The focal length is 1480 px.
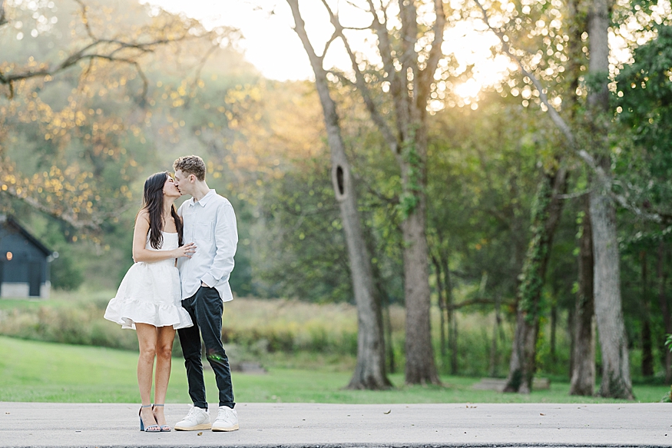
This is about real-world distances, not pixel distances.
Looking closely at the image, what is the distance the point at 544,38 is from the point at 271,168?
2305 cm

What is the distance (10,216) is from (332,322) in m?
28.4

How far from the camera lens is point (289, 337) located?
66943 millimetres

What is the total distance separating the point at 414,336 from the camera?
119ft

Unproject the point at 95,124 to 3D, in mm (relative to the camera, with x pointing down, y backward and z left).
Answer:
(-2695, -40316, 6540)

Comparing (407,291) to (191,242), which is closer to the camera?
(191,242)

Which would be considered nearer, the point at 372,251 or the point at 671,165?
the point at 671,165

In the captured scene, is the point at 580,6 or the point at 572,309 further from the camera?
the point at 572,309

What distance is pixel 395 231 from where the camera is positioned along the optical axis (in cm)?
4684

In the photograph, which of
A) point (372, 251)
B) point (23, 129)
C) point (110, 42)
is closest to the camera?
point (110, 42)

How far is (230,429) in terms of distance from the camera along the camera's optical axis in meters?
11.9

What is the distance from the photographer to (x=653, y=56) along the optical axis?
2757 centimetres

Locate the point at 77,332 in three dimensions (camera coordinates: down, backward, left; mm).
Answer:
(4787, -65513, 11441)

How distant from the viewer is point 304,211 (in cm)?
4572

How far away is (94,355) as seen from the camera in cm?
5573

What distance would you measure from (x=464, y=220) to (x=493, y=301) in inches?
123

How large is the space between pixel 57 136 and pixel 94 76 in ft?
9.82

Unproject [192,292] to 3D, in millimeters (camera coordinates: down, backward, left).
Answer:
(559, -12111, 1174)

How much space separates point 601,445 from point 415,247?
1007 inches

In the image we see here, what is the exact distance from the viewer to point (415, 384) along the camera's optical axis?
35.5m

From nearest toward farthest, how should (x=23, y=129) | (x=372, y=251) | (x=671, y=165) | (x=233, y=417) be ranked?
(x=233, y=417) → (x=671, y=165) → (x=372, y=251) → (x=23, y=129)

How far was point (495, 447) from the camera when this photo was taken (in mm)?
10391

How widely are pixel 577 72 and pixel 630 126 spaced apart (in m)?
3.76
